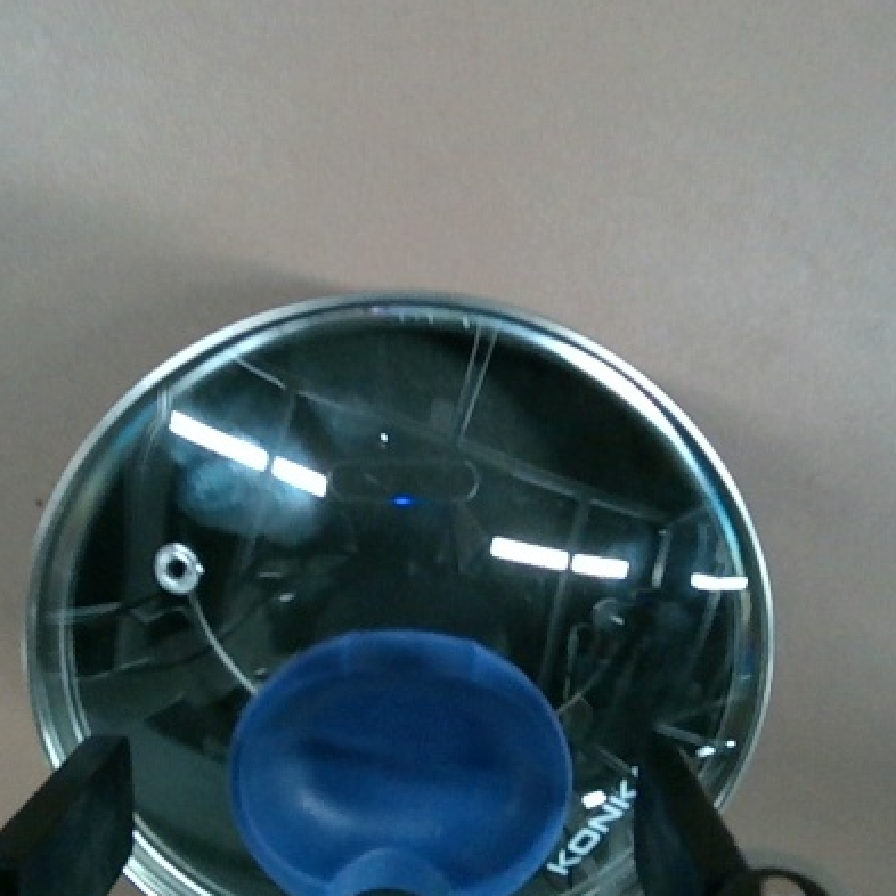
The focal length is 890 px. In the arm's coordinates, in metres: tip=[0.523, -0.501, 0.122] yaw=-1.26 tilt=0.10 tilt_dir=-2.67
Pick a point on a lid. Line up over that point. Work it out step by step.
Lid: pixel (436, 466)
Going straight down, the gripper lands at: (384, 797)
Gap right in the picture ≈ 0.011 m
Gap up in the picture ≈ 0.053 m
Picture right, in the arm's axes = (cos(yaw), sin(yaw)) = (cos(-1.26), sin(-1.26)) = (0.306, -0.952)
Picture up, in the arm's axes = (-sin(yaw), cos(yaw)) = (0.952, 0.306)
Move = gap right × picture right + gap up × picture up = 0.011 × (0.306, -0.952) + 0.053 × (0.952, 0.306) = (0.054, 0.006) m
Goal = tip + move = (0.523, -0.501) + (0.054, 0.006) = (0.577, -0.495) m
Distance to move = √(0.054² + 0.006²) = 0.054 m
Lined up to begin with (within 0.02 m)? 0.054 ≥ 0.02, so no
